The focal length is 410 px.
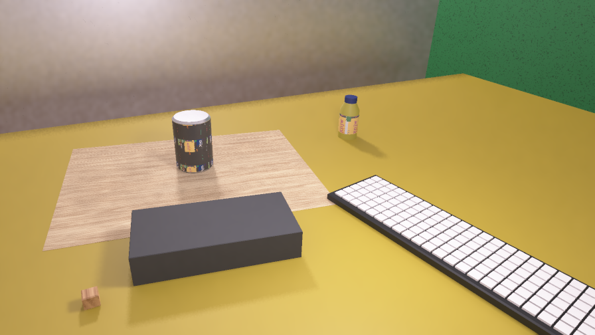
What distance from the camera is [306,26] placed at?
146.7cm

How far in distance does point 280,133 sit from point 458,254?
21.76 inches

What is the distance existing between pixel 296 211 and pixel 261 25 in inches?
34.20

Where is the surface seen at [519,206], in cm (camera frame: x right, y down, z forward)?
(41.2, 7.2, 76.8)

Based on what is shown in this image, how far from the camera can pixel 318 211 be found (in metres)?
0.72

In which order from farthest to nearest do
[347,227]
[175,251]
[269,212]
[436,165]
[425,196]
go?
[436,165]
[425,196]
[347,227]
[269,212]
[175,251]

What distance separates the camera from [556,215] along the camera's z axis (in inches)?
29.38

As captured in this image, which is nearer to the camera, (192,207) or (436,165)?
(192,207)

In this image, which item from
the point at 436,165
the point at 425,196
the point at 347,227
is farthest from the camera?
the point at 436,165

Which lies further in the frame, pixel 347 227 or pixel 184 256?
pixel 347 227

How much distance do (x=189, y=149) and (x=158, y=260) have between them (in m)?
0.31

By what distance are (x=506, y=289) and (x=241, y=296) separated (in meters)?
0.35

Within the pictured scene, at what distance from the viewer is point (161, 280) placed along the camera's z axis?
55.5cm

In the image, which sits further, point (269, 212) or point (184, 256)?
point (269, 212)

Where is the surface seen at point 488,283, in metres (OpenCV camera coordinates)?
(0.256, 0.155, 0.554)

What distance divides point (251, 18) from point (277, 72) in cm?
21.1

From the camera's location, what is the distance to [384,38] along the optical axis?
1658 millimetres

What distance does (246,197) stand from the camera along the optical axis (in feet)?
2.19

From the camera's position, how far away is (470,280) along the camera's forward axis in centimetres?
56.2

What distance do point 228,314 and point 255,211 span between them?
16.7cm

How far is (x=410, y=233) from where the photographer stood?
2.126 feet

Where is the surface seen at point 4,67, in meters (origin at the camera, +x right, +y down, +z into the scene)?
(-0.767, -0.262, 1.085)

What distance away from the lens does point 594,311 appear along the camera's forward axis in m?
0.52
